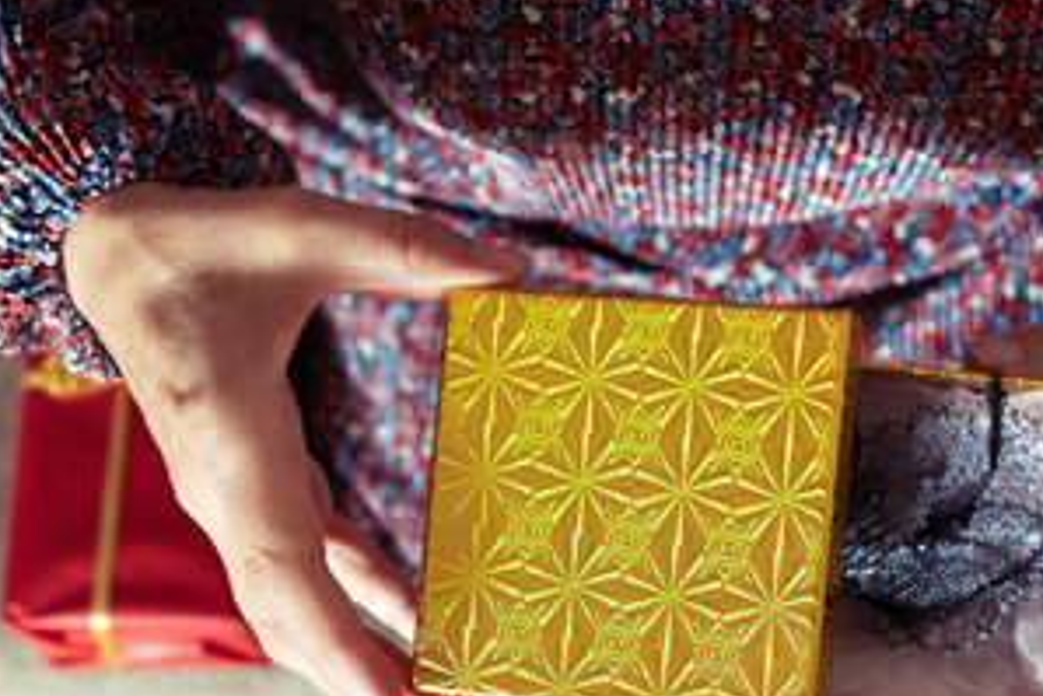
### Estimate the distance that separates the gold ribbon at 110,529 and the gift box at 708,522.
29.8 centimetres.

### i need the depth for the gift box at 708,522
48.9 centimetres.

